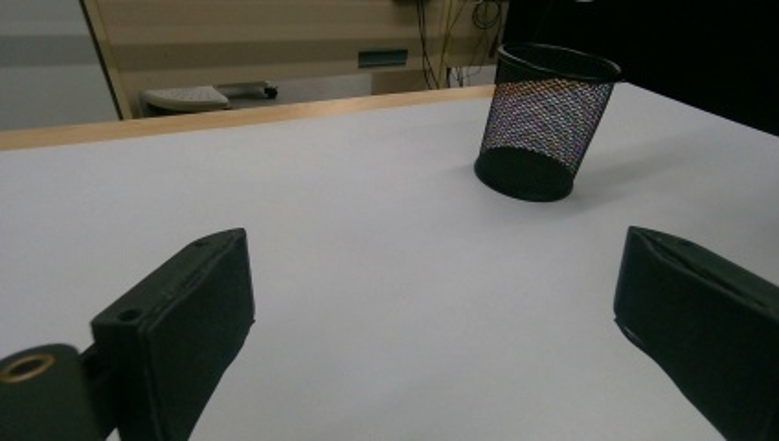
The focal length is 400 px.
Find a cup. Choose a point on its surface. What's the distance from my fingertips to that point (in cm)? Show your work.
Where the fingertips would meet: at (424, 247), depth ≈ 11.4 cm
Cup: at (555, 81), depth ≈ 26.2 cm
Forward = object depth - fingertip depth = 26.2 - 11.4 = 14.8 cm
Right of the fingertips ≈ 10.0 cm
Down from the fingertips ≈ -9.9 cm
Total distance = √(forward² + right² + down²) = √(14.8² + 10.0² + (-9.9)²) = 20.4 cm
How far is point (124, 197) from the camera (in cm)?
27.0
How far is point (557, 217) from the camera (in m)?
0.295
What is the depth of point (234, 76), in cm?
132.5
